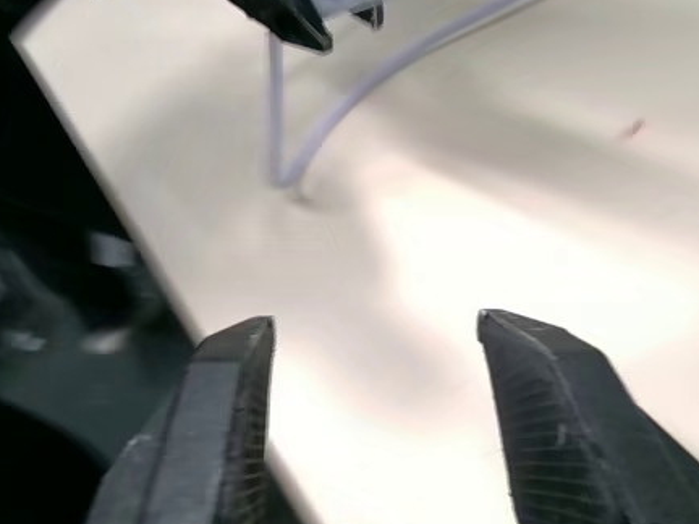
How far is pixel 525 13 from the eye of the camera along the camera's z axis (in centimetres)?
27.6

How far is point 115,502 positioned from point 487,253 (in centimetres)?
17.9

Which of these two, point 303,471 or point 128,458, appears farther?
point 303,471

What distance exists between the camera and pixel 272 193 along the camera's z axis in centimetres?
28.9

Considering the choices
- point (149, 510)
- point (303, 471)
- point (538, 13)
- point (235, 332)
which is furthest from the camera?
point (538, 13)

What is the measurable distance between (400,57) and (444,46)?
21 mm

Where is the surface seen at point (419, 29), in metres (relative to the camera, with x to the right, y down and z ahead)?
(0.032, -0.108, 0.300)

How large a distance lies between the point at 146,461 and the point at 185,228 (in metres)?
0.25

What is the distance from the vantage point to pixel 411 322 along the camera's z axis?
22.0 centimetres

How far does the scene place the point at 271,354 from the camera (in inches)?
3.65

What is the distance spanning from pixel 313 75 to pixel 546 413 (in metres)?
0.27

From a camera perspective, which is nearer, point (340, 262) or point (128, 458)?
point (128, 458)

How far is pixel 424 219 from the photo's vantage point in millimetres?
242

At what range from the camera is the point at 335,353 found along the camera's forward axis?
0.744ft

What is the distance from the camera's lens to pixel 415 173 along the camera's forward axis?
0.26 m

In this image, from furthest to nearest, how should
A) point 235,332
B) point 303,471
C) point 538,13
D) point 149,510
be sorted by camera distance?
point 538,13 → point 303,471 → point 235,332 → point 149,510

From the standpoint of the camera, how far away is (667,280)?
189mm

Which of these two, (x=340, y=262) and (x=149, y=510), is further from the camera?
(x=340, y=262)

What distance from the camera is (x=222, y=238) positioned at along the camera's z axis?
290 millimetres

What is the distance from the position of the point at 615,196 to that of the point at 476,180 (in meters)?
0.05

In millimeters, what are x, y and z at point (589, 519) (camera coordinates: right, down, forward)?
(24, 26, 64)

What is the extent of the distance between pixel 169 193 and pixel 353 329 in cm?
14.9

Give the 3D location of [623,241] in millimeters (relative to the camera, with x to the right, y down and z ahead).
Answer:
(85, -6, 202)
